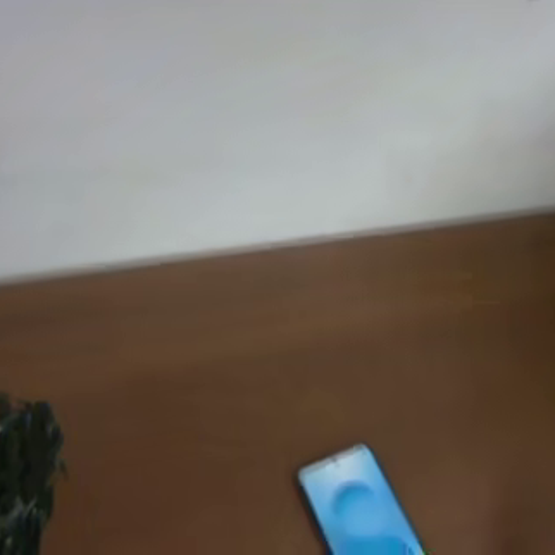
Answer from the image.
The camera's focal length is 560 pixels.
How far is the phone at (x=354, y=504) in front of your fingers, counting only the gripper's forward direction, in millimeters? For the fingertips to be even with the phone at (x=354, y=504), the arm must advance 269 mm.
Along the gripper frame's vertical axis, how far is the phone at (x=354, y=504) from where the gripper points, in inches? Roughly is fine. The TCP, moving up or down in the gripper's frame to center on the phone at (x=354, y=504), needs to go 14 in down.
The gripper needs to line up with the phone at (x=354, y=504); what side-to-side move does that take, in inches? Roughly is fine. The left-right offset of the phone at (x=354, y=504) with respect to the end effector is 1 in right.
